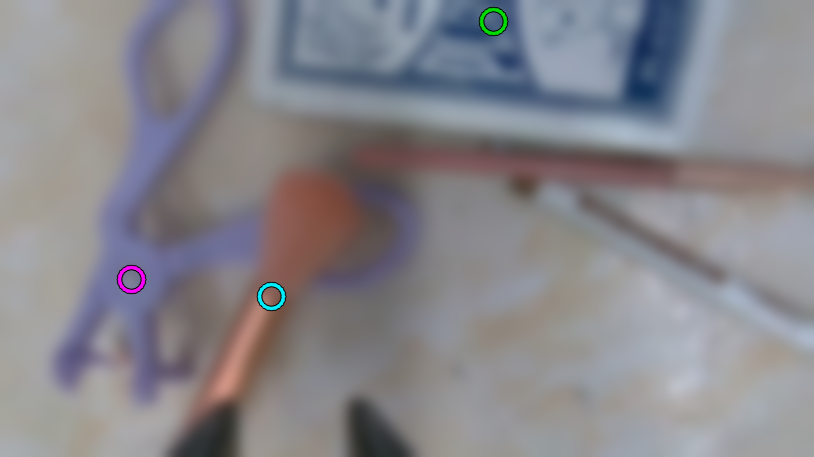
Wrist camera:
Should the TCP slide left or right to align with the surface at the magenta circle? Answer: Left.
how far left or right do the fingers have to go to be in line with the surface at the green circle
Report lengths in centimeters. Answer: Right by 4.0 cm.
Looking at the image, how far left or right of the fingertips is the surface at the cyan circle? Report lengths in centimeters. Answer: Left by 0.5 cm.
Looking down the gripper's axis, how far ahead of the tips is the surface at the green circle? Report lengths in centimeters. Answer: 4.8 cm.
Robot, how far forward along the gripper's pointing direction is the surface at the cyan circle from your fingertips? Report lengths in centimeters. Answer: 2.3 cm.
